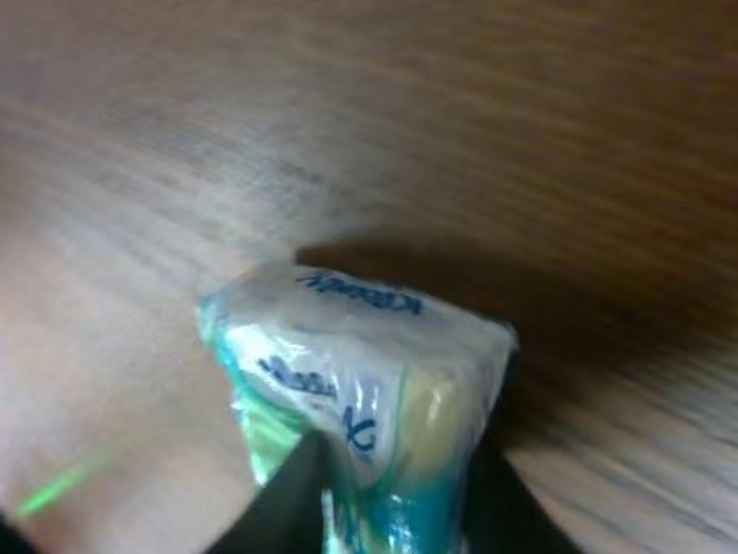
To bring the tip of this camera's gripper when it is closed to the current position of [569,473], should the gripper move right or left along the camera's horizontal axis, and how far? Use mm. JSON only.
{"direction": "right", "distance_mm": 33}

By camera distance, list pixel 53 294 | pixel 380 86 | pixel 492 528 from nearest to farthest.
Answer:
pixel 492 528 < pixel 380 86 < pixel 53 294

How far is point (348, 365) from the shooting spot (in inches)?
3.08

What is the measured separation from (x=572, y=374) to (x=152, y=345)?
0.124m

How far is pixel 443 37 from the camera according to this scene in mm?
72

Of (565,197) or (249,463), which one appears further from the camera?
(249,463)

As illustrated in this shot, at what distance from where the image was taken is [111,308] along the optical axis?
0.160m

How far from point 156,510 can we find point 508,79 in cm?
21.1

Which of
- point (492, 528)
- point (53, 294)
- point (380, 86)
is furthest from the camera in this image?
point (53, 294)

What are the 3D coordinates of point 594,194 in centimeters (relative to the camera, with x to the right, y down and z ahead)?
(3.2, -1.2, 6.9)

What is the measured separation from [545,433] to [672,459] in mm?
20

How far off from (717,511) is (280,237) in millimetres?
92

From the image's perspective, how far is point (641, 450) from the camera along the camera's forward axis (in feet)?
0.259

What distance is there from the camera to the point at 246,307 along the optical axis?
0.302 ft

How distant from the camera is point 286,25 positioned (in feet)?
0.284

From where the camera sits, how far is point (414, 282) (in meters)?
0.092

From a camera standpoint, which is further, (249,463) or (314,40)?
(249,463)

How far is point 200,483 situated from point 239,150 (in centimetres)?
12.4

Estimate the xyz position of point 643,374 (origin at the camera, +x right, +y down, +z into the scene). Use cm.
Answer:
(4.2, 1.5, 7.4)

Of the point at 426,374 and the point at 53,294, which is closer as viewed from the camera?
the point at 426,374

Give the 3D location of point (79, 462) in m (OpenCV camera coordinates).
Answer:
(-0.134, 0.086, 0.236)

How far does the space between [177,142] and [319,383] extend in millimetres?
67

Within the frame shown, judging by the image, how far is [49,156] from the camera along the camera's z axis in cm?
14.6

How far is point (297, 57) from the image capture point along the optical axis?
0.288ft

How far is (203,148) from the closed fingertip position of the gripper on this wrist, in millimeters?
75

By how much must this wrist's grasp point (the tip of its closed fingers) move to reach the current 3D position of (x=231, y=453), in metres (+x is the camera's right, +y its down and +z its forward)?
(-0.045, 0.019, 0.058)

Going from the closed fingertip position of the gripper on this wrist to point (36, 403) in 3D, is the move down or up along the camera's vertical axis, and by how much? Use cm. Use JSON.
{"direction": "down", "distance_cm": 2.5}
